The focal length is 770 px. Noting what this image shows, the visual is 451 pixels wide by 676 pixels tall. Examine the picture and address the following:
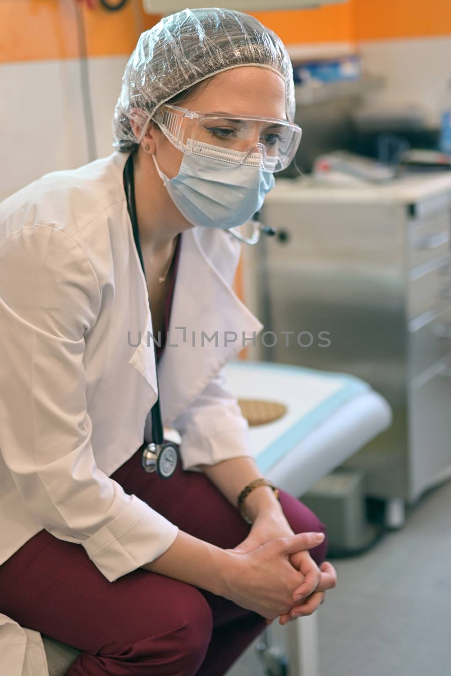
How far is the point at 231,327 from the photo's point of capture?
1388 millimetres

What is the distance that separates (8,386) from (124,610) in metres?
0.36

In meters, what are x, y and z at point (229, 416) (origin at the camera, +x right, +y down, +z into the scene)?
(0.01, 0.15, 1.42)

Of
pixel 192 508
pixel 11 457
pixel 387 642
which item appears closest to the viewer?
pixel 11 457

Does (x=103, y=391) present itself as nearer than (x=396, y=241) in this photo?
Yes

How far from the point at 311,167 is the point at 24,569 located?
193cm

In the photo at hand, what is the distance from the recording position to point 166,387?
4.44ft

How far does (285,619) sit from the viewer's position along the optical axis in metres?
1.19

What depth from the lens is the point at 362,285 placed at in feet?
7.40

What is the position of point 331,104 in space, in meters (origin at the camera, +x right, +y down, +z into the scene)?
(0.40, -0.87, 2.85)

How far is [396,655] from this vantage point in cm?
173

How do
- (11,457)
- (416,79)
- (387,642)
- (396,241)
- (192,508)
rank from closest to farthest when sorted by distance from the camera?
(11,457) → (192,508) → (387,642) → (396,241) → (416,79)

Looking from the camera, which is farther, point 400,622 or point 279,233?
point 279,233

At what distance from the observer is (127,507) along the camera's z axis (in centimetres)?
111

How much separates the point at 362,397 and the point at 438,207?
0.70 m

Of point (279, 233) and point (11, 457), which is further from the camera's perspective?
point (279, 233)

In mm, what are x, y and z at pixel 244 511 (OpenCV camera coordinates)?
(33, 303, 1334)

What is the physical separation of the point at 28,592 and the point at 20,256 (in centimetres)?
49

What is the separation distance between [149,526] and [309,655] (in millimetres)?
690

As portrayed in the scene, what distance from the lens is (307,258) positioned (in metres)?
2.35

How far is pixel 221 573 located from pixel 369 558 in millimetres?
1127

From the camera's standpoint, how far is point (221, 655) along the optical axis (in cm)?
126

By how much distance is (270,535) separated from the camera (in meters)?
1.24
